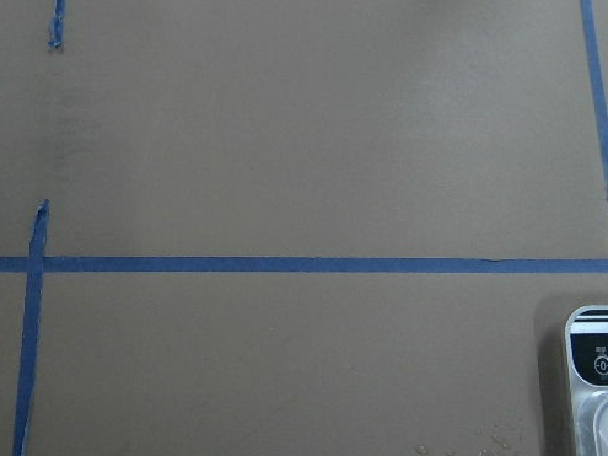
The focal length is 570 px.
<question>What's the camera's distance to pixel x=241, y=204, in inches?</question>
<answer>Roughly 15.1 inches.</answer>
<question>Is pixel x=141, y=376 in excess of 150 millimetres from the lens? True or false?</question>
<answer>True.</answer>
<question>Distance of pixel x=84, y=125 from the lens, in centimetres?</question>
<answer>Roughly 37.9 centimetres.</answer>
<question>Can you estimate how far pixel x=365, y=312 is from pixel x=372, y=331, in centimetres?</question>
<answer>Roughly 1.3 centimetres.</answer>
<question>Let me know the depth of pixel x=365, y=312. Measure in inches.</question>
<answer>Roughly 14.9 inches.</answer>
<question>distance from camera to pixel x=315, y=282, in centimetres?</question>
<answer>Roughly 37.9 centimetres.</answer>
